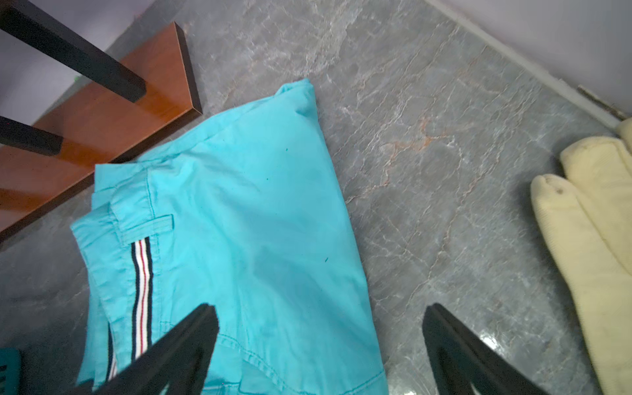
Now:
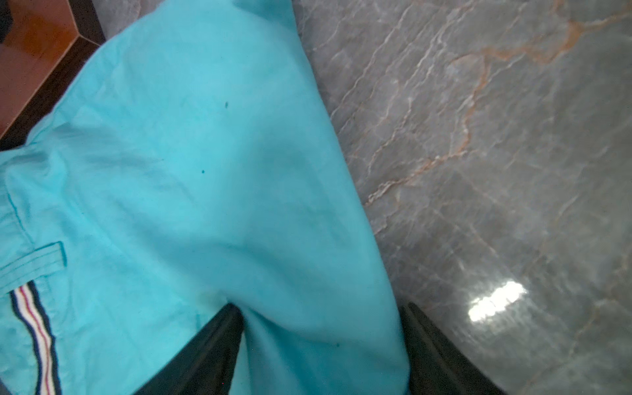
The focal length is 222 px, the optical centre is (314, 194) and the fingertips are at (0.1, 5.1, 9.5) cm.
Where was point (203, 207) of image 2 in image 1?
[264, 194]
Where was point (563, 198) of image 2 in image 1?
[425, 206]
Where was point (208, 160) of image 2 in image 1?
[271, 174]
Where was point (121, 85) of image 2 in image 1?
[228, 135]
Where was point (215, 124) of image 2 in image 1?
[277, 157]
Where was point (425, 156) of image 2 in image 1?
[369, 185]
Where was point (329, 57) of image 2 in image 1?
[329, 136]
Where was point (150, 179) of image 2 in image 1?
[238, 180]
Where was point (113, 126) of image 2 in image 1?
[216, 154]
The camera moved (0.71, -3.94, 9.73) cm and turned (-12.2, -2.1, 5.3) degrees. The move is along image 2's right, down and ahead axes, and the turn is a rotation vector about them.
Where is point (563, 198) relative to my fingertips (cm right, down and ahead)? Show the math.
In image 1: (425, 206)
Lens distortion: small
Without the rotation = (425, 206) rotated by (12.2, 2.1, -5.3) degrees = (436, 147)
Parallax in x = 436 - 563 = -127 px
Pixels from centre = 436 - 314 = 122 px
Depth = (focal length · move right - pixels from centre · move ahead) / parallax = (222 · 0.71 - 122 · 9.73) / (-127) = (157.62 - 1187.06) / (-127) = -1029.44 / (-127) = 8.1 cm
Right of the camera = (x - centre x) · depth / focal length = (563 - 314) · 8.1 / 222 = 9.1 cm
Down from the camera = (y - centre y) · depth / focal length = (198 - 194) · 8.1 / 222 = 0.1 cm
Offset = (right, down, depth) - fingertips = (9.1, 0.1, 8.1) - (0.1, 5.1, 9.5) = (9.0, -5.0, -1.4) cm
Between the fingers? no
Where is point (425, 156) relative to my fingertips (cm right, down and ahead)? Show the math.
In image 1: (369, 185)
Lens distortion: small
Without the rotation = (369, 185) rotated by (12.2, 2.1, -5.3) degrees = (376, 130)
Parallax in x = 376 - 425 = -49 px
Pixels from centre = 376 - 314 = 62 px
Depth = (focal length · move right - pixels from centre · move ahead) / parallax = (222 · 0.71 - 62 · 9.73) / (-49) = (157.62 - 603.26) / (-49) = -445.64 / (-49) = 9.1 cm
Right of the camera ≈ 4.5 cm
Down from the camera ≈ -1.4 cm
Offset = (right, down, depth) - fingertips = (4.5, -1.4, 9.1) - (0.1, 5.1, 9.5) = (4.4, -6.5, -0.4) cm
Between the fingers? no
